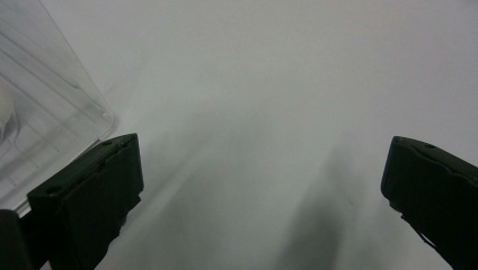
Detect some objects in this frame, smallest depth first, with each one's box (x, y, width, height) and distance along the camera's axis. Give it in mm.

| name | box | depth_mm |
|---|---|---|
| clear plastic container | [0, 0, 114, 210] | 129 |
| white round object | [0, 87, 14, 55] | 131 |

